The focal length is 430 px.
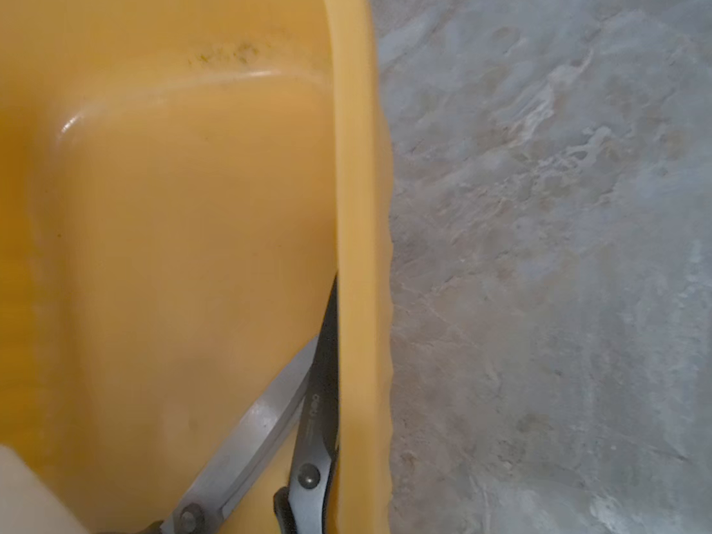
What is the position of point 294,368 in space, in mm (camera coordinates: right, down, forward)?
(-21, 33, 147)

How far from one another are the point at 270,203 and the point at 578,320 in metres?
0.114

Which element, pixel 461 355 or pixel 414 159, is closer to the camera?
pixel 461 355

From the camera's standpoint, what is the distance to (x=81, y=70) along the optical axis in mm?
161

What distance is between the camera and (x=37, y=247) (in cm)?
17.5

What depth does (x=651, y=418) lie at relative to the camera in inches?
5.29

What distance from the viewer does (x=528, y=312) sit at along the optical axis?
0.155m

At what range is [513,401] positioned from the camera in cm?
14.8

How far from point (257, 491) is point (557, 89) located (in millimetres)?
179

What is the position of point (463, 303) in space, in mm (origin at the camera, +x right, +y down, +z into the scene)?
(40, 13, 162)

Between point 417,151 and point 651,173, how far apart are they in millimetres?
84

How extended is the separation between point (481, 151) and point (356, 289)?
12.5cm

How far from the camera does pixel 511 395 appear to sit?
0.488 ft

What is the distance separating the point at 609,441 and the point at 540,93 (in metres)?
0.122

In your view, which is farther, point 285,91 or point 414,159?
point 414,159

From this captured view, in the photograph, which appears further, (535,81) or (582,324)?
(535,81)

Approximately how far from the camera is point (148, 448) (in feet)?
0.532

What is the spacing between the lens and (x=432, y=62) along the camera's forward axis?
0.634 feet

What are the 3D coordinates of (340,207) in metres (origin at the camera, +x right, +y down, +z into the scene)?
(-0.002, -0.008, 0.070)

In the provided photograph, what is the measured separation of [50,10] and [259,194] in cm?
7.7

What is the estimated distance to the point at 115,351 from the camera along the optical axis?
0.167 metres
